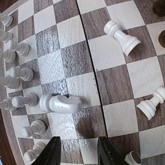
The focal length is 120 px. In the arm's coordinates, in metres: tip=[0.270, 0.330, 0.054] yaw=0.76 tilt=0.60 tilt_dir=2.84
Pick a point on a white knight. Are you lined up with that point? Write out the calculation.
White knight: at (61, 103)
Spot straight below the gripper: (84, 136)
Error right in the image ≈ -0.015 m
Error up in the image ≈ 0.034 m
Image right, in the arm's axes = (cos(yaw), sin(yaw)) = (cos(0.76), sin(0.76)) = (0.725, 0.689)
Image up, in the arm's axes = (-sin(yaw), cos(yaw)) = (-0.689, 0.725)
Move = error right · image right + error up · image up = -0.015 · (0.725, 0.689) + 0.034 · (-0.689, 0.725) = (-0.034, 0.014) m
Target = tip + move = (0.270, 0.330) + (-0.034, 0.014) = (0.236, 0.344) m
Distance to move = √((-0.034)² + 0.014²) = 0.037 m
Lined up (within 0.02 m)? 0.037 ≥ 0.02, so no
